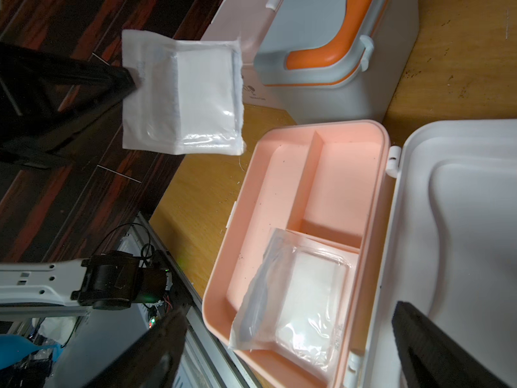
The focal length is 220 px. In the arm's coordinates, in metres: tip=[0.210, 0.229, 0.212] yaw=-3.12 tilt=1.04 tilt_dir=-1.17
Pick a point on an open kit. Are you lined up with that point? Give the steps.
Open kit: at (342, 188)
Where the gripper would land if lowered straight down: (346, 314)
Offset right in the image: about 0.000 m
Offset up in the image: about 0.106 m
Image right, in the arm's axes = (cos(yaw), sin(yaw)) = (cos(-3.12), sin(-3.12)) = (-1.000, -0.022)
Image up, in the arm's axes = (-sin(yaw), cos(yaw)) = (0.022, -1.000)
Move = offset right * image right + offset up * image up = 0.000 * (-1.000, -0.022) + 0.106 * (0.022, -1.000) = (0.002, -0.106) m
New position = tip + move = (0.210, 0.229) + (0.002, -0.106) = (0.212, 0.123) m
Distance to move = sqrt(0.002^2 + (-0.106)^2) = 0.106 m
Lined up (within 0.02 m)? 0.106 >= 0.02, so no
